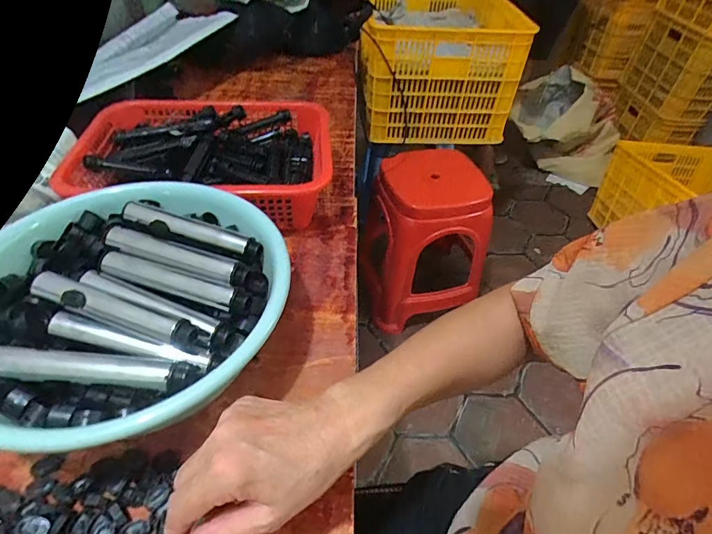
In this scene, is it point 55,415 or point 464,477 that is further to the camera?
point 464,477

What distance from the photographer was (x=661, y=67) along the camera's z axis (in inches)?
61.02

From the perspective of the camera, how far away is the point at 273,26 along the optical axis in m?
0.89

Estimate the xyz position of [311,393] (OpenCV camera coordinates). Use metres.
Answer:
(-0.045, 0.127, 0.421)

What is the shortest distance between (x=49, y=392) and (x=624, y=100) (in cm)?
198.5

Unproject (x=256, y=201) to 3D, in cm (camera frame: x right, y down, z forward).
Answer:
(-12.5, -8.2, 53.2)

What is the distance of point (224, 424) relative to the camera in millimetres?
271

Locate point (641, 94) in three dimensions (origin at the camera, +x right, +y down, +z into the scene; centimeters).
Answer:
(110.9, -66.9, 163.4)

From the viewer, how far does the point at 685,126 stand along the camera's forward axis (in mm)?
1498

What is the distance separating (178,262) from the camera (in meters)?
0.41

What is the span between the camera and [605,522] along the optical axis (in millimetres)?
224

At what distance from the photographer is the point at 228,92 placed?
861mm

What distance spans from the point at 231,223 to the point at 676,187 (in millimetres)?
1432

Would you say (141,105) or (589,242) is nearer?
(589,242)

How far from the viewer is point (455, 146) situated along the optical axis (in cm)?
118.2

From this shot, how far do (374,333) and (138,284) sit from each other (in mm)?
916

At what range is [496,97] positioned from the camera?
1076mm

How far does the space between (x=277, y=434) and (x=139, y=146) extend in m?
0.51

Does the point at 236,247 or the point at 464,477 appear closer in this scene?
the point at 236,247

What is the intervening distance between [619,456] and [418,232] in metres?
0.85

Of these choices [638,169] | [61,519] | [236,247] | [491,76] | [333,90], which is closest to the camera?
[61,519]

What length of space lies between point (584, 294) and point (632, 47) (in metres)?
1.57

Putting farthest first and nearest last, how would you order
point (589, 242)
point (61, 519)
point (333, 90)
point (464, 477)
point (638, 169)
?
point (638, 169) → point (333, 90) → point (464, 477) → point (61, 519) → point (589, 242)
